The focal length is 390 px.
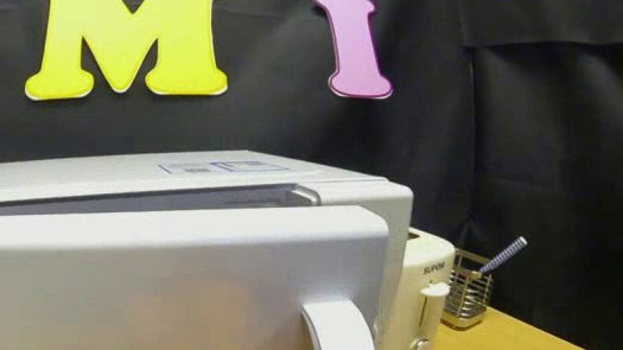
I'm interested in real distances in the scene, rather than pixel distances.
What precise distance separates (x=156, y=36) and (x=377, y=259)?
1.955ft

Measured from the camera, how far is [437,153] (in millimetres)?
869

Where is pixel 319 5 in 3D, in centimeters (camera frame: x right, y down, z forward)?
(3.6, -40.2, 72.5)

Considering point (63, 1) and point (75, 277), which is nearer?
point (75, 277)

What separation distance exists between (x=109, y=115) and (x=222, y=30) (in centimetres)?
26.9

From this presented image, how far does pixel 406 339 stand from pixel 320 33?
2.083 ft

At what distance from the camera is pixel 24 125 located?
1.453 feet

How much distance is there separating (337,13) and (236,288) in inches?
29.99

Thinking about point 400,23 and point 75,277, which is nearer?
point 75,277

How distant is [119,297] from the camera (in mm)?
98

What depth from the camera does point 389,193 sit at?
20.6cm

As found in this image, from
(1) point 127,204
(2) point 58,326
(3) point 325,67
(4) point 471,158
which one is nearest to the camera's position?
(2) point 58,326

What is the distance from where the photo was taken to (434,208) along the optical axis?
2.851ft

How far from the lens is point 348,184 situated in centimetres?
20.6

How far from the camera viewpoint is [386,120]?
2.649ft

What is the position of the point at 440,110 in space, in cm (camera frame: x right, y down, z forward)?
(31.7, -18.1, 87.7)

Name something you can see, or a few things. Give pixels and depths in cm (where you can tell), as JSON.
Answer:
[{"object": "wire basket", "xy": [472, 287]}, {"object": "white toaster", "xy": [426, 298], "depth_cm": 33.2}, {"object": "microwave oven", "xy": [134, 179]}]

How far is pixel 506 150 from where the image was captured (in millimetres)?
902
